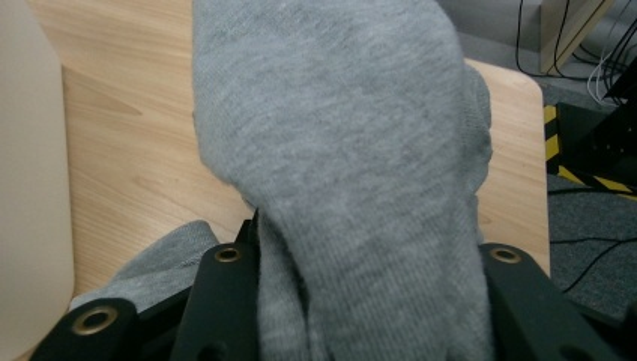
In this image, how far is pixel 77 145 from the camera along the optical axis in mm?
240

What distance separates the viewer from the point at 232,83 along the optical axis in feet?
0.233

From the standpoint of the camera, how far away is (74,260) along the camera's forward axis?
0.632ft

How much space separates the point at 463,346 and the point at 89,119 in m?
0.294

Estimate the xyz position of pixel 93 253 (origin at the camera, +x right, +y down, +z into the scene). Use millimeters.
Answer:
(-135, 44, 196)

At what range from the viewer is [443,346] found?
0.059 meters

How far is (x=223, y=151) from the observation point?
0.224 ft

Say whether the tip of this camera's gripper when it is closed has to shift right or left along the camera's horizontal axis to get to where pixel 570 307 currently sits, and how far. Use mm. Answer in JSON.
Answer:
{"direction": "right", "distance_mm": 38}

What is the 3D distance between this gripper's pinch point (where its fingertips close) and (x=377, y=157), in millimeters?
50

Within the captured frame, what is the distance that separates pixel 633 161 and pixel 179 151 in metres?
1.346

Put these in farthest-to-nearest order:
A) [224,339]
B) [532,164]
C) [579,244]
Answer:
[579,244], [532,164], [224,339]

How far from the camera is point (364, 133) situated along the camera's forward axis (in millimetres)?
65

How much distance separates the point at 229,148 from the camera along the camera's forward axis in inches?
2.67

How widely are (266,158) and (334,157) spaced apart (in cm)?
1.3

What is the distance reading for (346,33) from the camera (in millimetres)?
71

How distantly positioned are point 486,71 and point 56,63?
14.83 inches

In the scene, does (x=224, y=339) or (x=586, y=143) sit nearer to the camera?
(x=224, y=339)

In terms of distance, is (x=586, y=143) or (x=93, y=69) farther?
(x=586, y=143)

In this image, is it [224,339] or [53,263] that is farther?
[53,263]

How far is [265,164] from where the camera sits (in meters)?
0.065

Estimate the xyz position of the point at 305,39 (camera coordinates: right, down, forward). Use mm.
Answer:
(-3, -31, 72)

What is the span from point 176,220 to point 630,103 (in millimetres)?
1259

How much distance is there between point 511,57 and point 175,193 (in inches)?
58.72

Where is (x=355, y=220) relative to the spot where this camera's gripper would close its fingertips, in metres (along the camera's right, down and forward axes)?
(-0.002, 0.001, -0.052)

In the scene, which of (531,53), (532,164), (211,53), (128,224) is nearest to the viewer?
(211,53)

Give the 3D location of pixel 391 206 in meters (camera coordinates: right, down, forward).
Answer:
(0.014, 0.005, 0.062)

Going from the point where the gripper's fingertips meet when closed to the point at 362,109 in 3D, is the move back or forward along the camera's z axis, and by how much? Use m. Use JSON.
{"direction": "back", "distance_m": 0.046}
